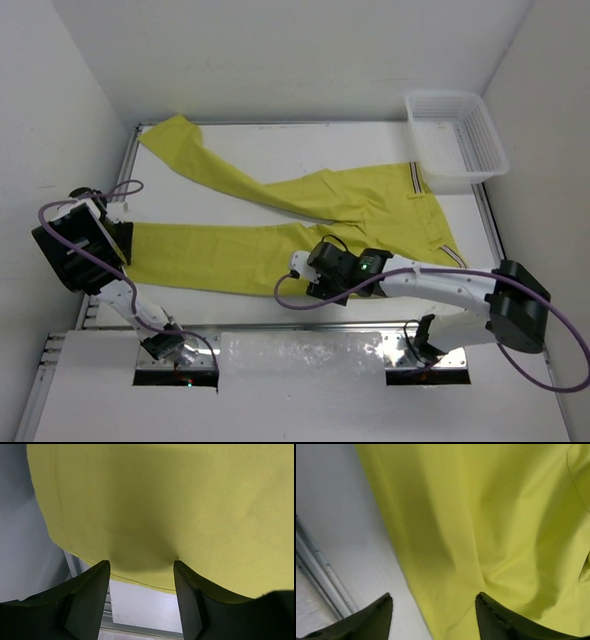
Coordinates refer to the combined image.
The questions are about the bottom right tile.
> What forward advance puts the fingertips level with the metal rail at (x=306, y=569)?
around 30 mm
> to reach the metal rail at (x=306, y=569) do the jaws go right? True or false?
false
